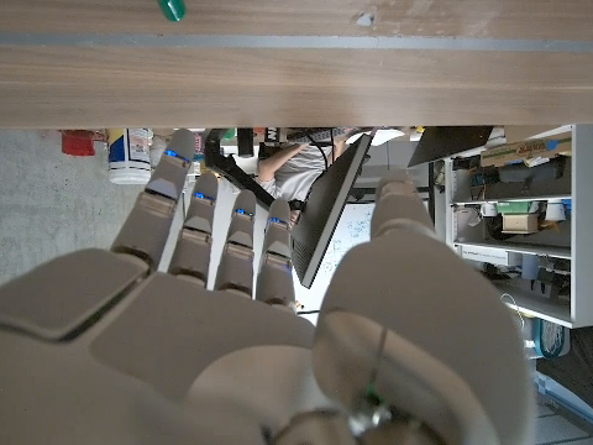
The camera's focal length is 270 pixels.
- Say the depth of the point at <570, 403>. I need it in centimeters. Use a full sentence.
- The point at <570, 403> sits 192.9 centimeters from the camera.
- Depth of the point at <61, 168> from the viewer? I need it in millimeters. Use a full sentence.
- Measured from the camera, the point at <61, 168> is 766 millimeters away.
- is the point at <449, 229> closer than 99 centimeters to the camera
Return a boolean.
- False
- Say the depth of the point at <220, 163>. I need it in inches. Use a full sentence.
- The point at <220, 163> has a depth from the camera of 29.9 inches.
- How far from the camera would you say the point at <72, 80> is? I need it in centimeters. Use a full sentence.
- The depth of the point at <72, 80> is 32.1 centimeters.
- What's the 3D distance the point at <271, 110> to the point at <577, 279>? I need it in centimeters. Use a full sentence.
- The distance separating the point at <271, 110> and the point at <577, 279> is roughly 188.6 centimeters.
